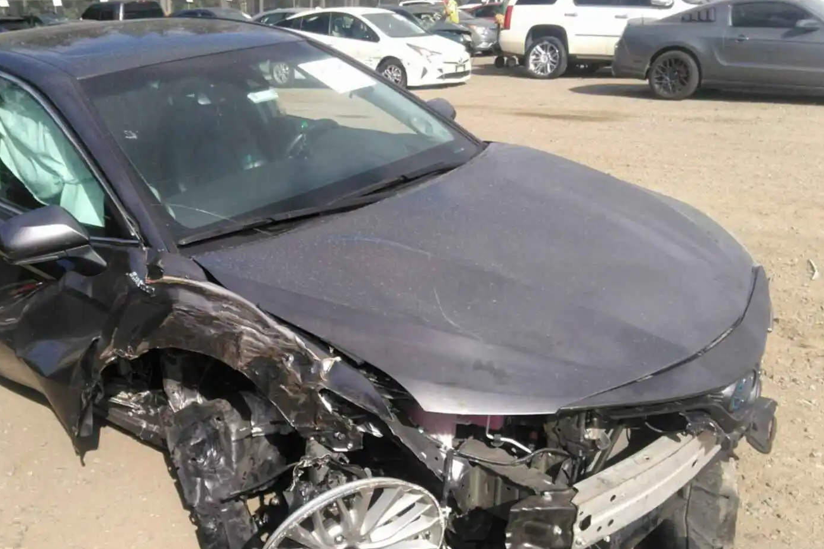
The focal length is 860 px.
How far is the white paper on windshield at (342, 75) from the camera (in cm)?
403.1
